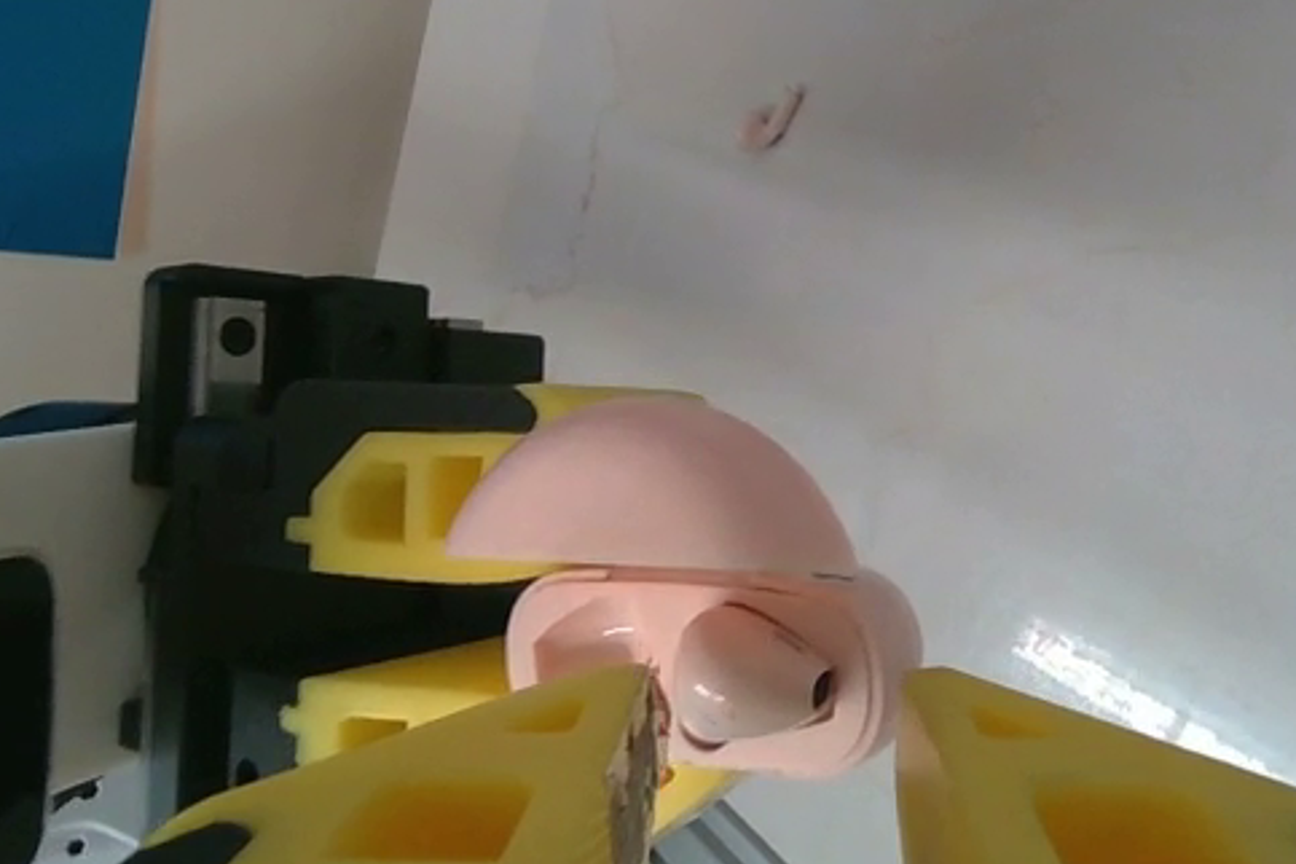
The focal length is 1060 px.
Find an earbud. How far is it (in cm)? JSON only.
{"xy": [747, 682], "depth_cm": 10.3}
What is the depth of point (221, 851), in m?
0.061
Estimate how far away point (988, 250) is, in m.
0.339
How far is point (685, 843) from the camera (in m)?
0.432
